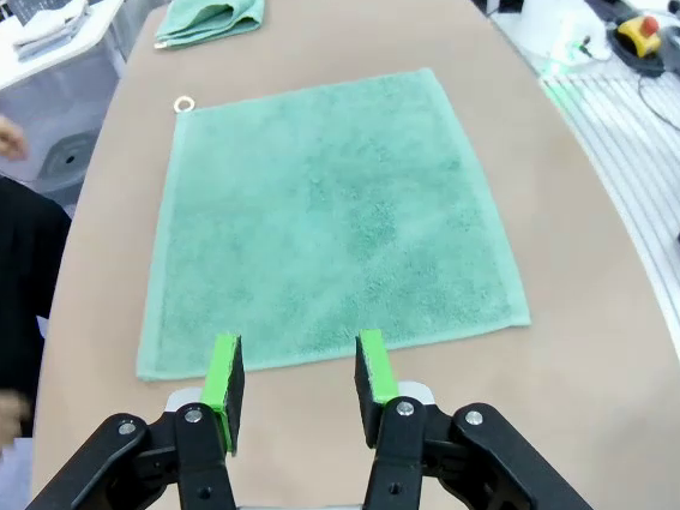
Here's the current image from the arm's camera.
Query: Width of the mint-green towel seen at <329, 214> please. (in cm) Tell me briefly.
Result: The real width of the mint-green towel seen at <329, 214> is roughly 33.8 cm.
